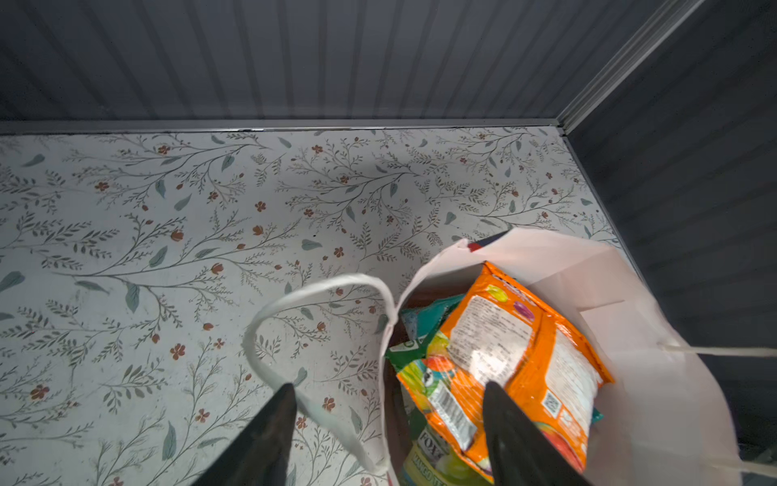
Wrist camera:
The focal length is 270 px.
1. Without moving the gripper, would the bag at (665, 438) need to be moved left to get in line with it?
Yes
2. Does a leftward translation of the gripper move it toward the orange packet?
No
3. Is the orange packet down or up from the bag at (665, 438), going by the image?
Up
